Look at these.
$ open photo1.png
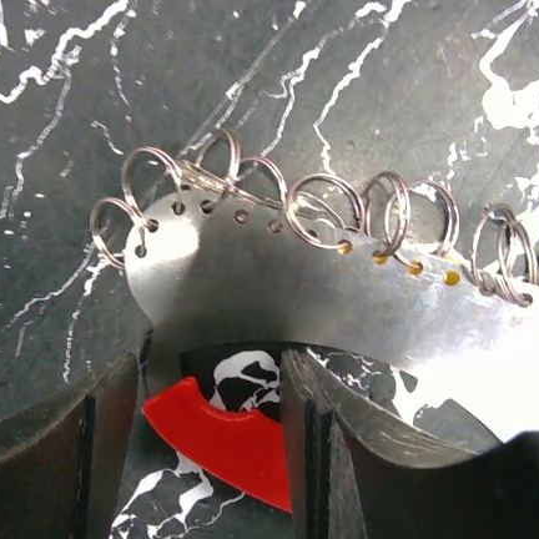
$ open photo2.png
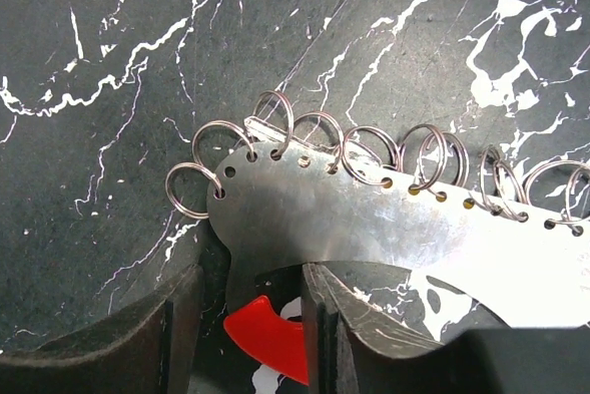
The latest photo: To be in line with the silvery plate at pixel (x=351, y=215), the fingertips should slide 1.5 inches to the right.
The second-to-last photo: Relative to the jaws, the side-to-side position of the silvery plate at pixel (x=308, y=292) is 1.2 inches to the right.
